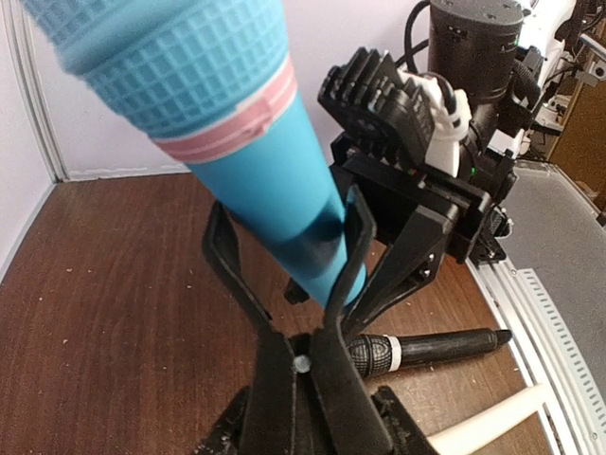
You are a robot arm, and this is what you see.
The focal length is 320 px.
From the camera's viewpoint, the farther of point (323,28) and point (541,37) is point (323,28).
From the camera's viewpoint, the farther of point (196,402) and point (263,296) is point (263,296).
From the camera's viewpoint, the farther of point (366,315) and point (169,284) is point (169,284).
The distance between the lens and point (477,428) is 237 millimeters.
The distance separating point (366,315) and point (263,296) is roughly 227 millimeters.
